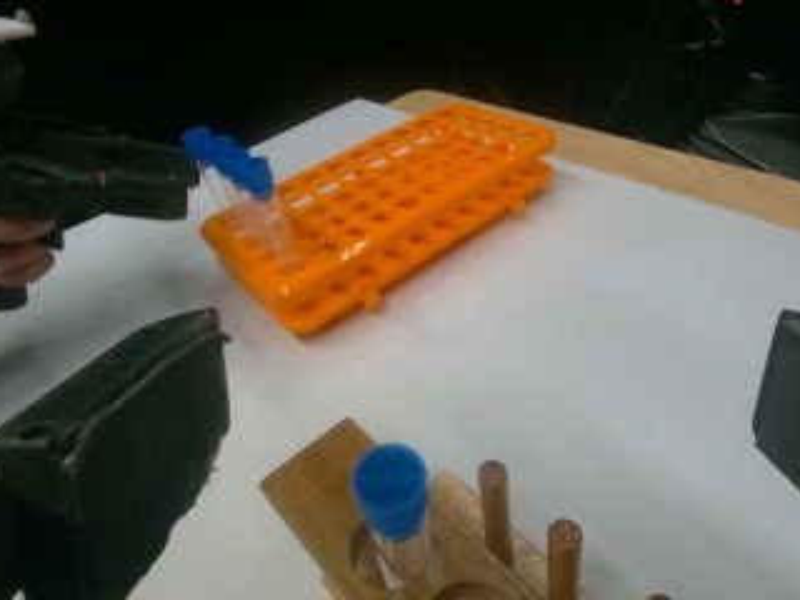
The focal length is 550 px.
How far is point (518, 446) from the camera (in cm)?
26.1
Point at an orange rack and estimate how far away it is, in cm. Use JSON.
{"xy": [393, 201], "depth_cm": 36.1}
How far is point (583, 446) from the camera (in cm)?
25.6
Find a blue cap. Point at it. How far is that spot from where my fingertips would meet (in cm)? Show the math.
Where the fingertips would meet: pixel (477, 331), depth ≈ 11.2 cm
Blue cap: pixel (388, 478), depth ≈ 11.7 cm
Ahead = object depth − fingertip depth = 11.7 − 11.2 = 0.5 cm
Right of the fingertips ≈ -1.9 cm
Down from the fingertips ≈ 3.2 cm
Total distance = √(ahead² + right² + down²) = √(0.5² + (-1.9)² + 3.2²) = 3.8 cm
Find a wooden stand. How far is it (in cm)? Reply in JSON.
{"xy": [308, 483], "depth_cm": 16.3}
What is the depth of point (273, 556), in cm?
23.7
